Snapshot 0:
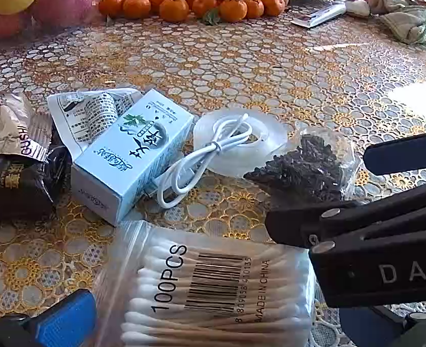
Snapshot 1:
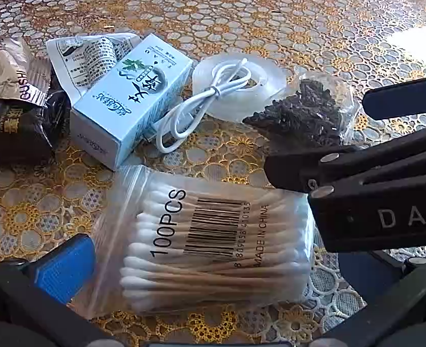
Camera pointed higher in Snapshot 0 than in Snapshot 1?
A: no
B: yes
B
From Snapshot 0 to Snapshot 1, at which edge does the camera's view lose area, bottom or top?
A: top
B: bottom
A
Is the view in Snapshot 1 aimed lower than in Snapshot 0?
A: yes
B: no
A
